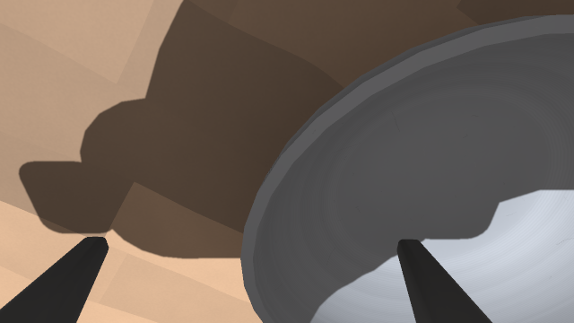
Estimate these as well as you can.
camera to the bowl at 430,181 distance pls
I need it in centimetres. Around 11.7 cm
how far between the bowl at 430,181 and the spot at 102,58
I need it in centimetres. Around 10.0 cm
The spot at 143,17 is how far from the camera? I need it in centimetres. Around 9.2 cm
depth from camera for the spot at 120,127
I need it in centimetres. Around 10.9 cm
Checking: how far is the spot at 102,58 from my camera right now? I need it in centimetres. Around 9.7 cm
